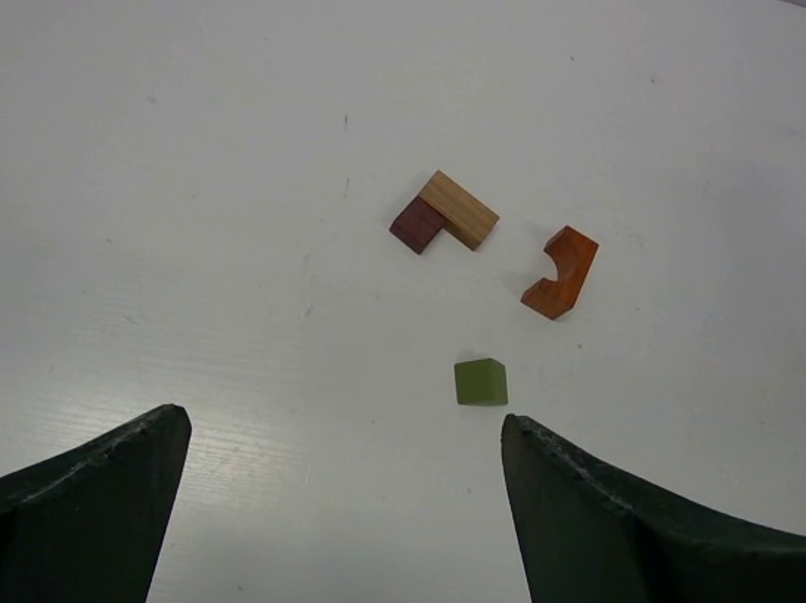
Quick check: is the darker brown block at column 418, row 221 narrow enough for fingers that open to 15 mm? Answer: no
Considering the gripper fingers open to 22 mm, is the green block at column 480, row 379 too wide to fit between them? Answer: yes
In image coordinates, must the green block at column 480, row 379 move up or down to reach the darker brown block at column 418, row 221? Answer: up
